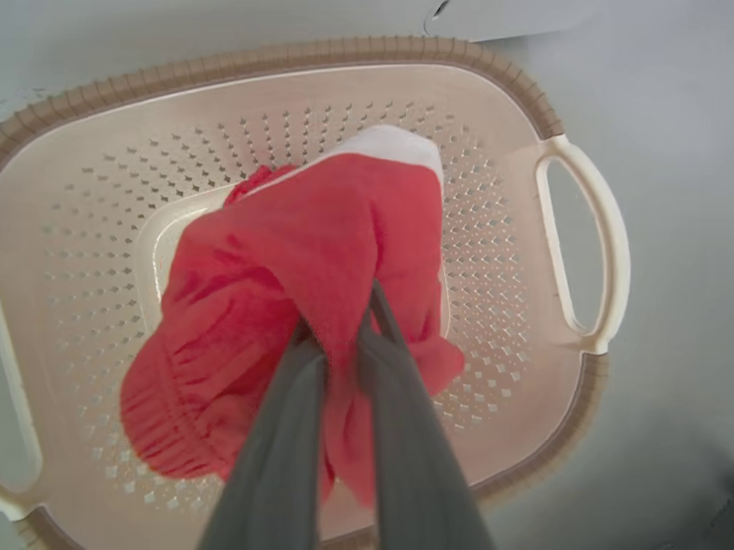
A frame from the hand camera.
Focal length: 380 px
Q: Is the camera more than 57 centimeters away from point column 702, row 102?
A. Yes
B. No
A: B
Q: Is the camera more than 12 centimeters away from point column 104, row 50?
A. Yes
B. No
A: A
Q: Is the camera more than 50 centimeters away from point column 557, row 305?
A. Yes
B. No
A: B
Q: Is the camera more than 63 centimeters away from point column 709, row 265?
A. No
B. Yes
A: A
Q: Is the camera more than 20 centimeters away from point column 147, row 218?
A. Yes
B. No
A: A
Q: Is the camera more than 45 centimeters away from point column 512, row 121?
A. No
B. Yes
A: A
